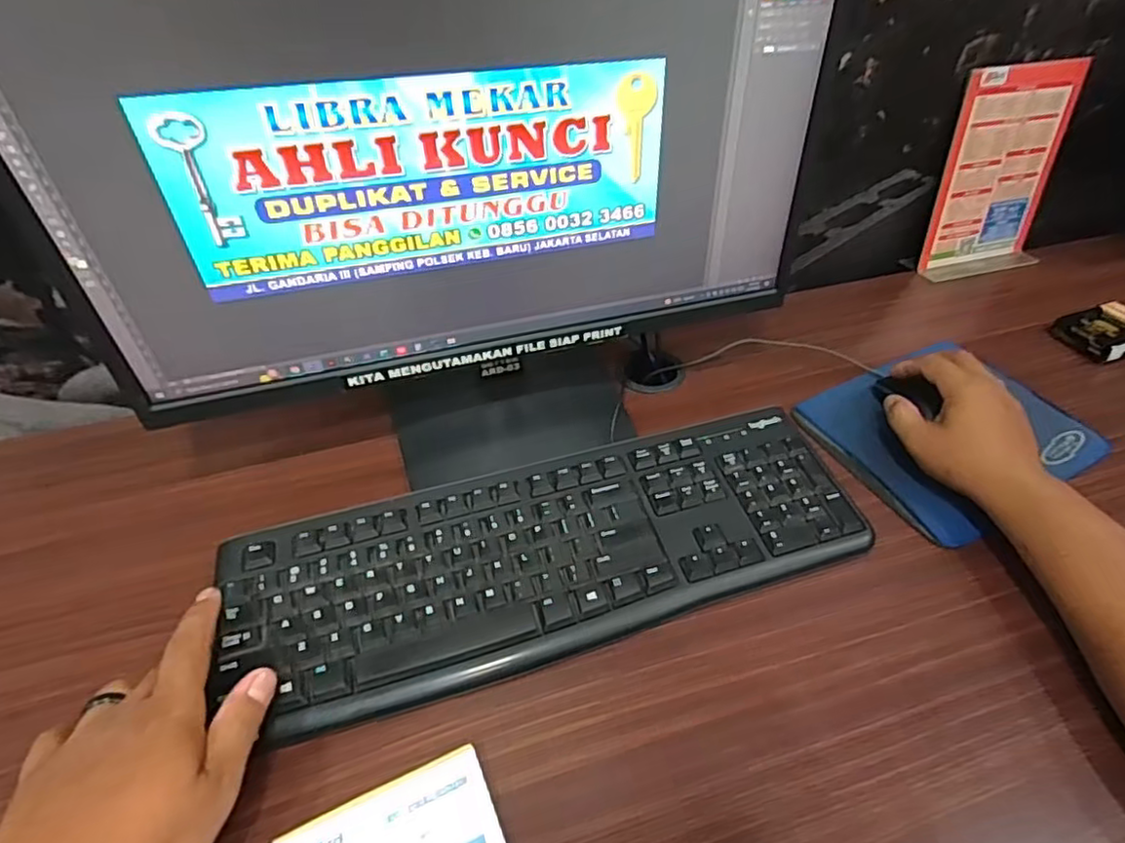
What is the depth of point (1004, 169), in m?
0.706
